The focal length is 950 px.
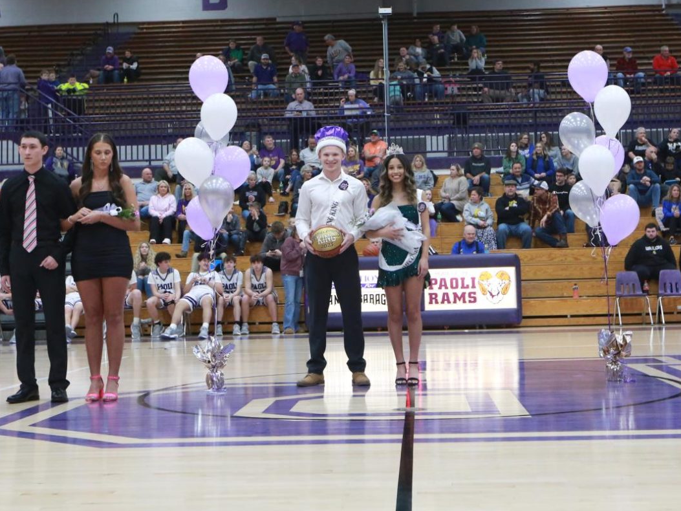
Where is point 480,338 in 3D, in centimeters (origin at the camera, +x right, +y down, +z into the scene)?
(186, 110, 1260)

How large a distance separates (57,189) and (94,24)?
24564 millimetres

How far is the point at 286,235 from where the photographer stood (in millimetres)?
15852

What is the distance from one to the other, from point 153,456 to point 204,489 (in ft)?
2.53

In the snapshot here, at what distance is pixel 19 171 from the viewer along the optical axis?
64.8 feet

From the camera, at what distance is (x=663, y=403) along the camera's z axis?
18.5 feet

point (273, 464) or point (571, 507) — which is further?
point (273, 464)

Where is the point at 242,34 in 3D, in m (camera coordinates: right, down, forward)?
(-2.92, -6.56, 28.03)

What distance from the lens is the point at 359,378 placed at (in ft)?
22.9

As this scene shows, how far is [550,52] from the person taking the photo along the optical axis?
2629 cm

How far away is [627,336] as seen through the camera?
7.06 metres

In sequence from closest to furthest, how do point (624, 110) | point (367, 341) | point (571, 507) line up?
point (571, 507) < point (624, 110) < point (367, 341)

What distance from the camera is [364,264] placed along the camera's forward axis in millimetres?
14990

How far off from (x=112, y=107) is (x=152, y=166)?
280cm

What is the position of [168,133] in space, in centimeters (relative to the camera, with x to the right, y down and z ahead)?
(-373, -265, 2051)

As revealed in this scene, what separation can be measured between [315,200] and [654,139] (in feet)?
48.8

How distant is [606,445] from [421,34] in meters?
23.9

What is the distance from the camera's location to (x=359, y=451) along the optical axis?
14.2 ft

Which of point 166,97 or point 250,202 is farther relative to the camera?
point 166,97

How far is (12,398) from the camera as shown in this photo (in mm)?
6389

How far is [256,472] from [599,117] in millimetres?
6135

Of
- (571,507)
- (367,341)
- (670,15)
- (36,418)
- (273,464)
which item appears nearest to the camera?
(571,507)

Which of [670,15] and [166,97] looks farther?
[670,15]
